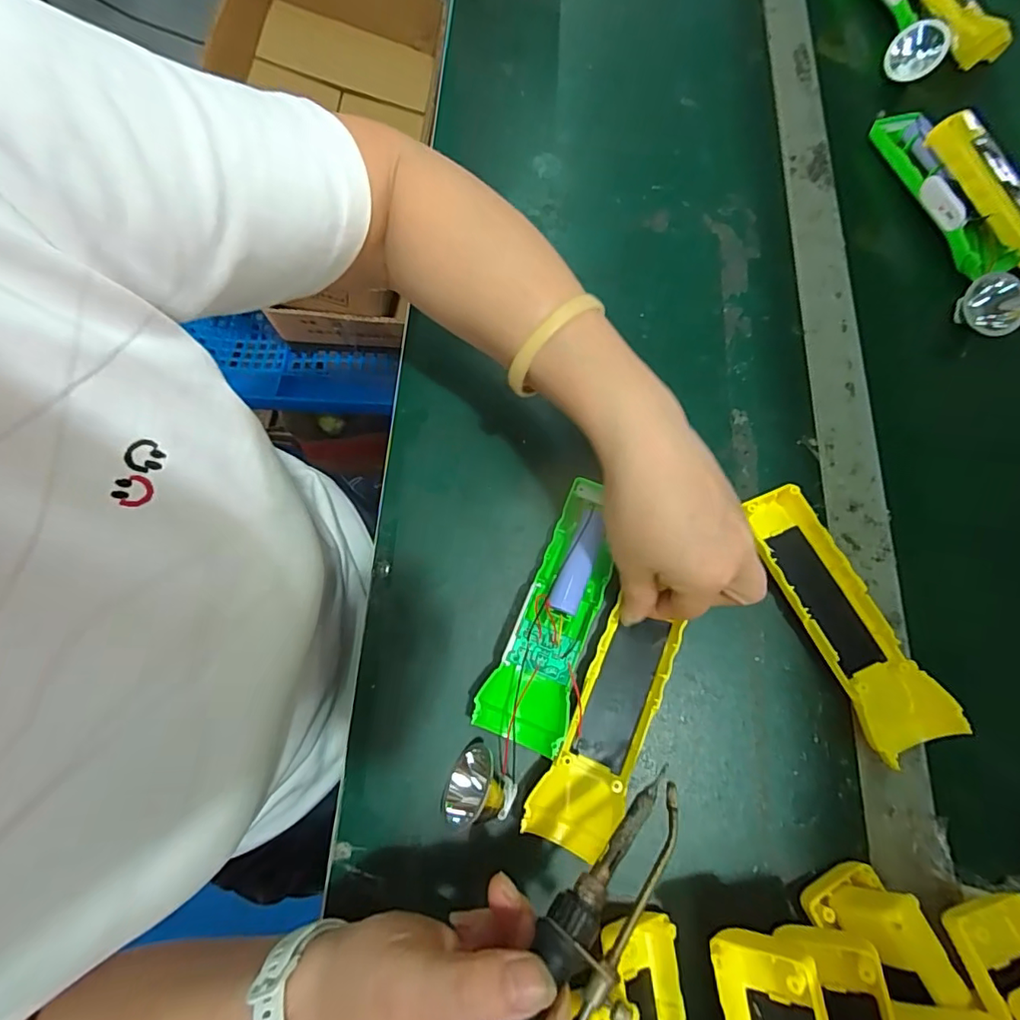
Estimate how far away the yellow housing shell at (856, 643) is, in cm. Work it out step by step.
Edge pixels: (748, 499), (929, 742)
Real span ~ 18.4 cm
Apparent span = sqrt((929 - 748)**2 + (742 - 499)**2) = 303 px
Focal length ~ 520 px
Distance = focal length * real span / apparent span = 520 * 18.4 / 303 = 31.6 cm
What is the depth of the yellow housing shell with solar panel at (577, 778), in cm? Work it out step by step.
Edge pixels: (663, 623), (559, 848)
Real span ~ 14.1 cm
Apparent span = sqrt((663 - 559)**2 + (848 - 623)**2) = 248 px
Distance = focal length * real span / apparent span = 520 * 14.1 / 248 = 29.6 cm
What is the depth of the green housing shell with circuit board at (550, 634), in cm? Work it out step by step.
Edge pixels: (600, 486), (487, 732)
Real span ~ 16.4 cm
Apparent span = sqrt((600 - 487)**2 + (732 - 486)**2) = 271 px
Distance = focal length * real span / apparent span = 520 * 16.4 / 271 = 31.5 cm
